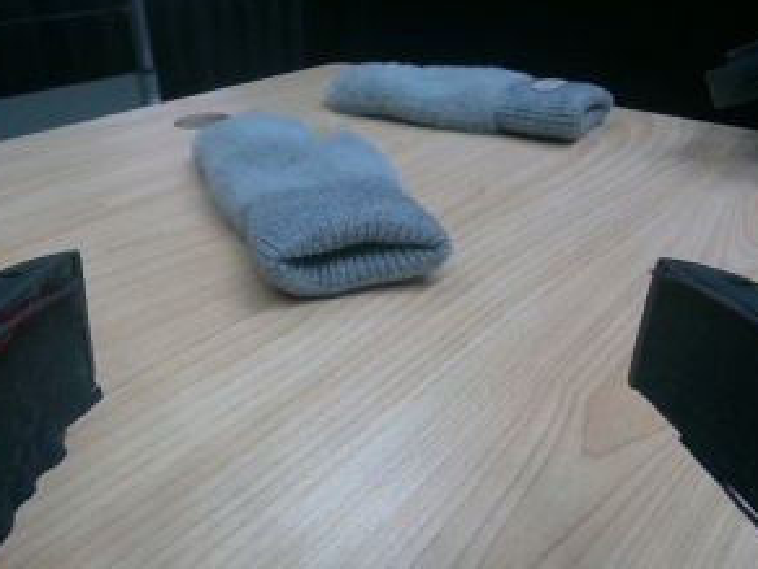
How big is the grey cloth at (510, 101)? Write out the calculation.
True span ≈ 21.7 cm
Edges: (331, 87), (608, 110)
Apparent span = √((608 − 331)² + (110 − 87)²) = 278 px
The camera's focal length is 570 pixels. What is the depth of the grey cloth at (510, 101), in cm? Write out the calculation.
Distance = focal length × true span ÷ apparent span = 570 × 21.7 ÷ 278 = 44.5 cm
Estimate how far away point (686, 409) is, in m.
0.081
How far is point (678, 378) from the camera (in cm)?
8.2
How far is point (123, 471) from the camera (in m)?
0.165
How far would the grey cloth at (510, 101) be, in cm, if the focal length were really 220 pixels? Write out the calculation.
Distance = focal length × true span ÷ apparent span = 220 × 21.7 ÷ 278 = 17.2 cm
